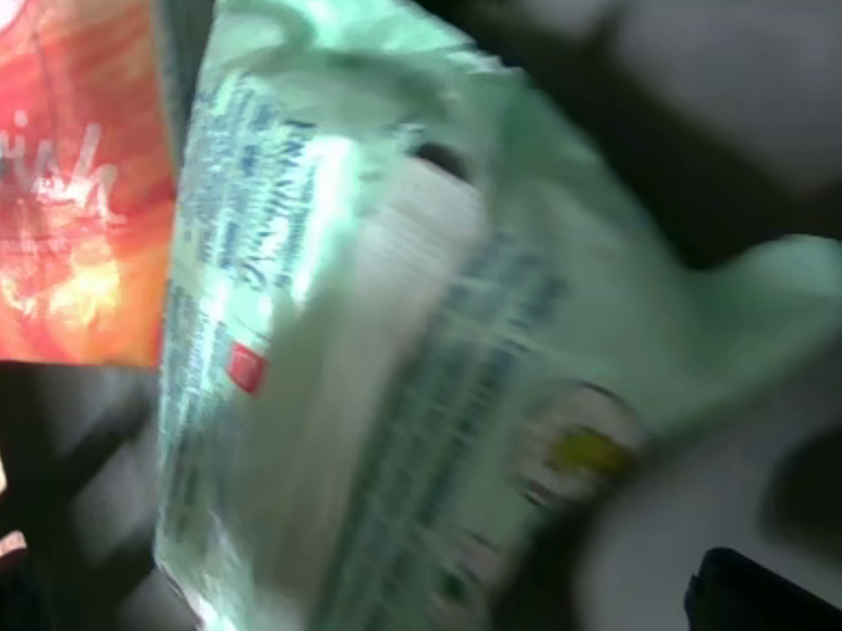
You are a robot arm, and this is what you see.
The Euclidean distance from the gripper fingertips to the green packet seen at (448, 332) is 1.7 inches.
